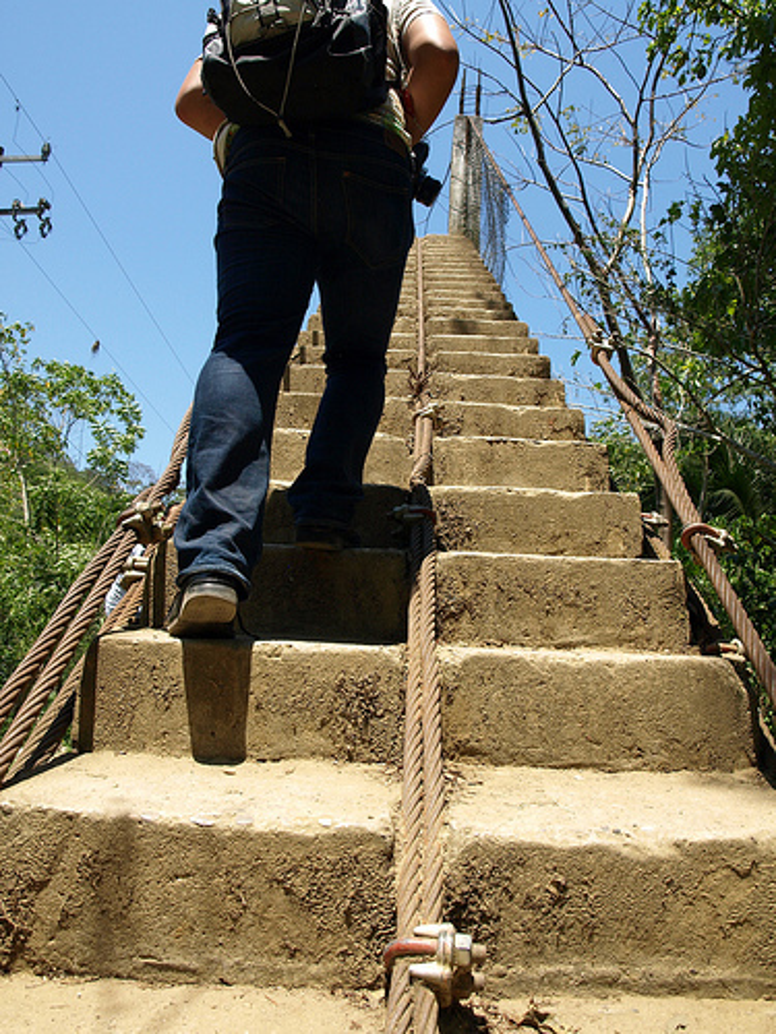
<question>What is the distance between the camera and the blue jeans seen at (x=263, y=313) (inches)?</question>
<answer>Roughly 71.7 in.</answer>
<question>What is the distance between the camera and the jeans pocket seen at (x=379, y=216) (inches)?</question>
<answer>Roughly 73.7 in.</answer>
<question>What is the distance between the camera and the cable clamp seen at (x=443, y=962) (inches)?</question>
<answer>Roughly 48.5 in.</answer>
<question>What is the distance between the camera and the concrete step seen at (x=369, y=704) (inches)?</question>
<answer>Roughly 65.5 in.</answer>
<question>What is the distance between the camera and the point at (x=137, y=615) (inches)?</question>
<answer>Roughly 75.5 in.</answer>
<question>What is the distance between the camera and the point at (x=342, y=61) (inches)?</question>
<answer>Roughly 69.0 in.</answer>
